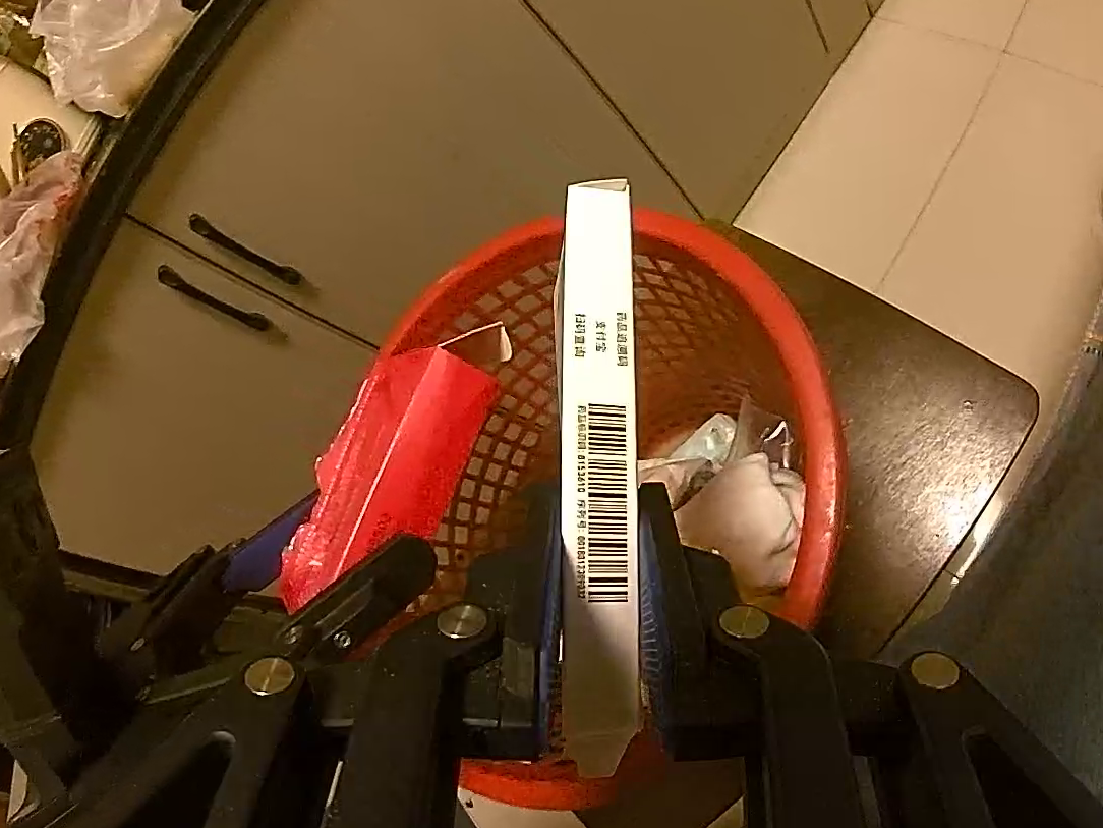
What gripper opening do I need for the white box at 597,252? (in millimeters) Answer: 13 millimetres
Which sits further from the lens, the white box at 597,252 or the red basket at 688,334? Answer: the red basket
